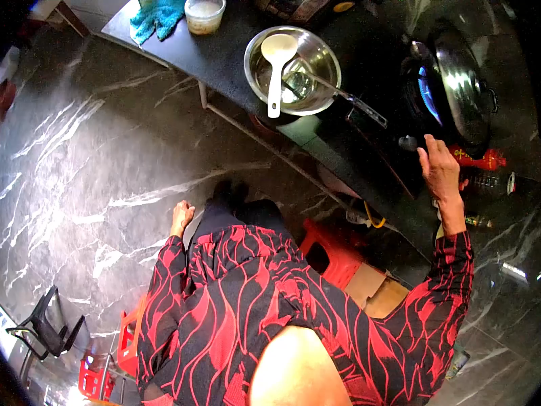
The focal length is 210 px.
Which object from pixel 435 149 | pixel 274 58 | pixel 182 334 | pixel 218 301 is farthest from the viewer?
pixel 274 58

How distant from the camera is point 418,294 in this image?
0.294m

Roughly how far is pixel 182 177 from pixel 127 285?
935 millimetres

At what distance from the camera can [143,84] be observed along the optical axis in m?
0.934

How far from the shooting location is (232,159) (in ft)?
3.860

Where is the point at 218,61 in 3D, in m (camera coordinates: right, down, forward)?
(-0.122, -0.318, 0.379)

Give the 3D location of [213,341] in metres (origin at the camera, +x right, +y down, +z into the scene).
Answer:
(-0.064, 0.149, 0.184)

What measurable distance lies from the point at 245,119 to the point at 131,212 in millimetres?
886

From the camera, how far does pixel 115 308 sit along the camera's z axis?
1.243 meters

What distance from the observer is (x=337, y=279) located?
988 mm

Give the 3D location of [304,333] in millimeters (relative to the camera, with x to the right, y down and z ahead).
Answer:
(38, 155, 210)

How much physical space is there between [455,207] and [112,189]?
1537 mm

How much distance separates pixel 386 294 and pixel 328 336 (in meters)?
0.999

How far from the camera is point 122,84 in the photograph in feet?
2.940

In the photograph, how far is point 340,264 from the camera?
1.037 meters

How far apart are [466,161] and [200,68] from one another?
1.027m

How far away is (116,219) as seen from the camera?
104.9 cm

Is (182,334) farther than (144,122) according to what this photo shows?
No

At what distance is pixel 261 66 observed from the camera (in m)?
0.393

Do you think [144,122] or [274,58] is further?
[144,122]

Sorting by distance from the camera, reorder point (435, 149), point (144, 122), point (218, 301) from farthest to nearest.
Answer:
point (144, 122), point (435, 149), point (218, 301)

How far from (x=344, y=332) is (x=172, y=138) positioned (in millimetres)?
1223
